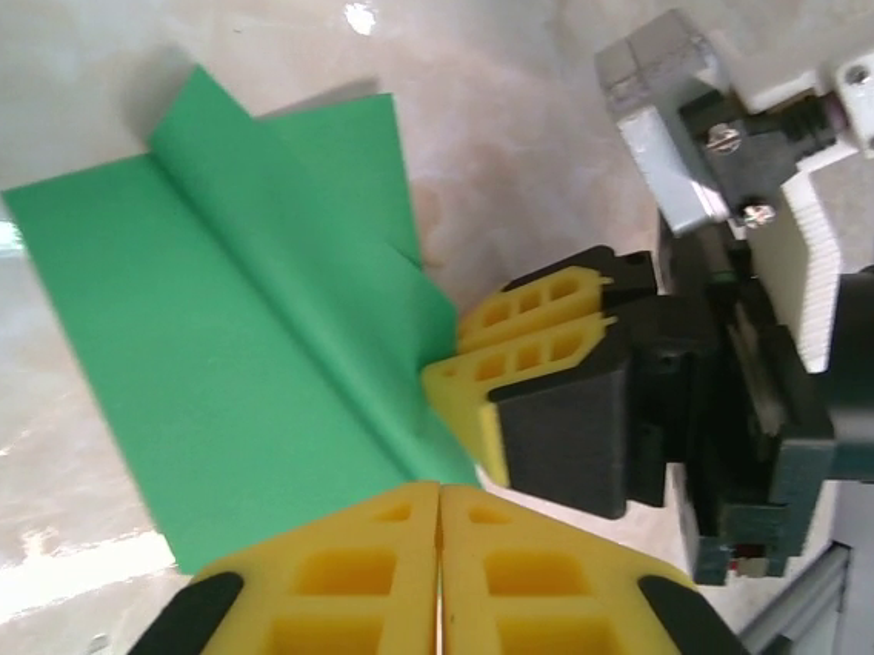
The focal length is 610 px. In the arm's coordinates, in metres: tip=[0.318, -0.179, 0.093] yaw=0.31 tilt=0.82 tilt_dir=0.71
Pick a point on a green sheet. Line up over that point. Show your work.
Green sheet: pixel (253, 315)
Spot straight below the gripper: (215, 391)
Gap right in the picture: about 0.011 m
Gap up in the picture: about 0.018 m
Picture right, in the arm's axes = (cos(yaw), sin(yaw)) = (cos(0.31), sin(0.31)) = (0.952, 0.305)
Picture up, in the arm's axes = (-sin(yaw), cos(yaw)) = (-0.305, 0.952)
Move = gap right * picture right + gap up * picture up = 0.011 * (0.952, 0.305) + 0.018 * (-0.305, 0.952) = (0.005, 0.020) m
Goal = tip + move = (0.318, -0.179) + (0.005, 0.020) = (0.323, -0.159) m
Distance to move = sqrt(0.005^2 + 0.020^2) = 0.021 m
Lined up before moving (within 0.02 m)? 0.021 >= 0.02, so no
